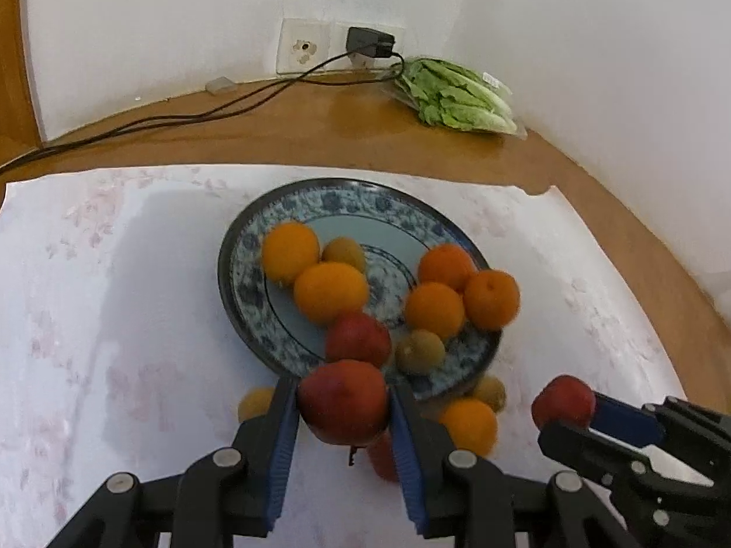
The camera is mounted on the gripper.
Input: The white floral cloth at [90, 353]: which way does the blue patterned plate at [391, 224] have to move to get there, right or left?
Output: left
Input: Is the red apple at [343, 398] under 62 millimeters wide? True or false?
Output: True.
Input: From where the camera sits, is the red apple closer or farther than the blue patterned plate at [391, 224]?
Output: closer
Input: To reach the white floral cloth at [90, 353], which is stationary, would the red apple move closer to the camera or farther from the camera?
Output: farther
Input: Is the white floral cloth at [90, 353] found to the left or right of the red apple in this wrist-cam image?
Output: left
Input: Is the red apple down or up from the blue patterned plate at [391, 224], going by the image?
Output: down
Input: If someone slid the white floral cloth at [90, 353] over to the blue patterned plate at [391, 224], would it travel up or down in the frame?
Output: up
